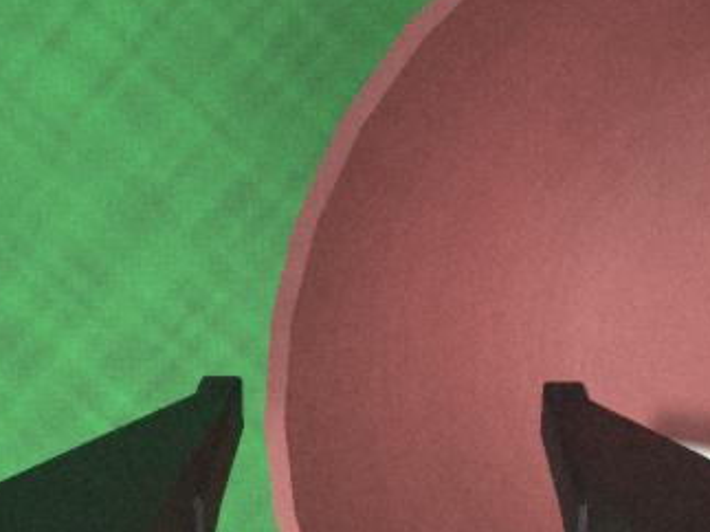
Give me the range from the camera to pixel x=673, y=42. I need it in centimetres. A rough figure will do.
The z-distance from the camera to pixel x=673, y=42 is 16 centimetres.
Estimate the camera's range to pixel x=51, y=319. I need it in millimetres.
The camera is separated from pixel x=51, y=319 by 195 millimetres.
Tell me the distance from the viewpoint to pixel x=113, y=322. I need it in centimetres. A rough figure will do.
Measured from the camera, pixel x=113, y=322 is 19 centimetres away.
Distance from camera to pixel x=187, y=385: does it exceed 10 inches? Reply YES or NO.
NO.
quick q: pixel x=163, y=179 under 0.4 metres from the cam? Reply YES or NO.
YES.
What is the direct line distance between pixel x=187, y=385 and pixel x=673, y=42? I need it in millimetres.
Going straight from pixel x=187, y=385 to pixel x=673, y=42 covers 112 millimetres.
